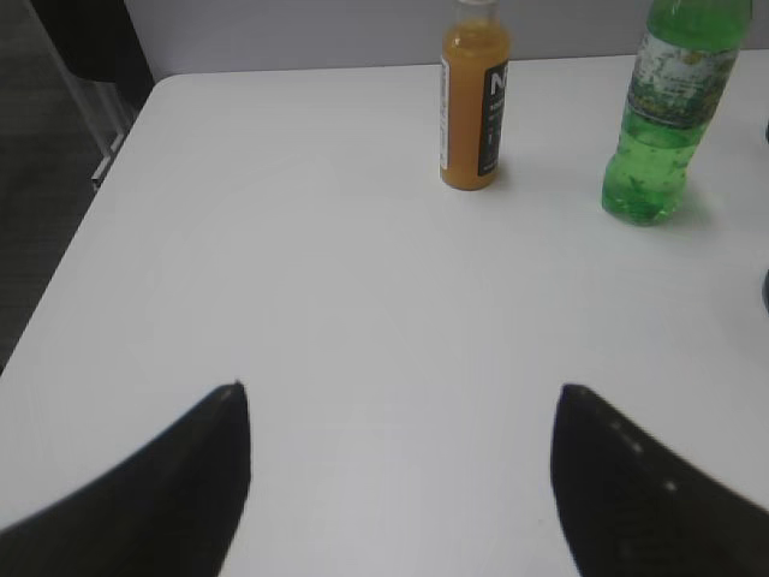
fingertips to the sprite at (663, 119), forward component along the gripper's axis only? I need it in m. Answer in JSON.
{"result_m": 0.297}
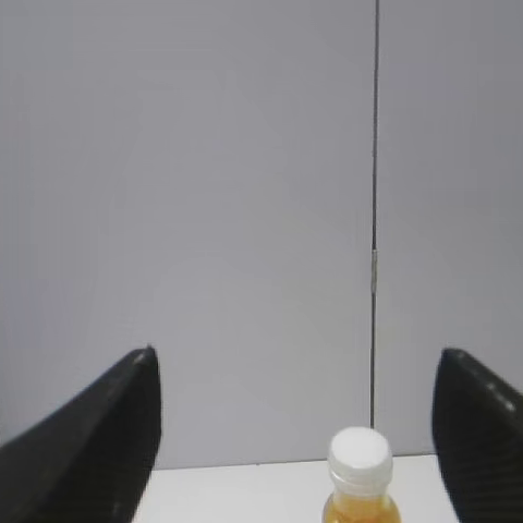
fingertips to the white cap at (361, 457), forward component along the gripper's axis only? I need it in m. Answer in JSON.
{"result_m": 0.143}
